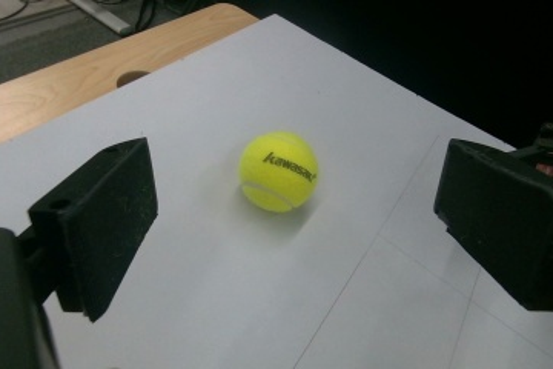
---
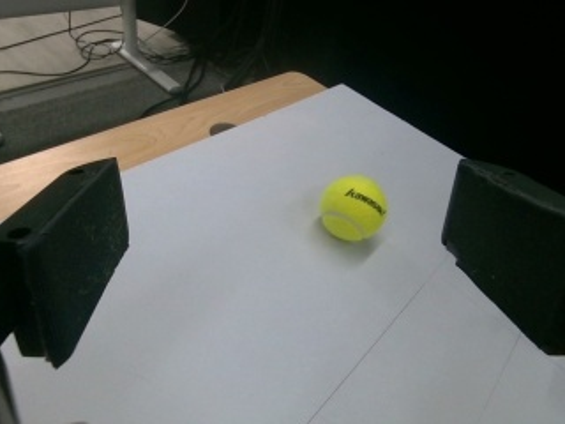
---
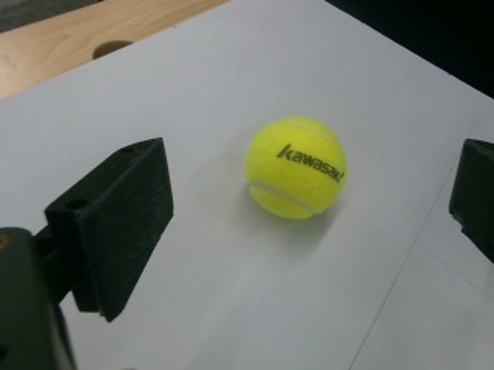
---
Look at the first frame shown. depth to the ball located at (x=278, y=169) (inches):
10
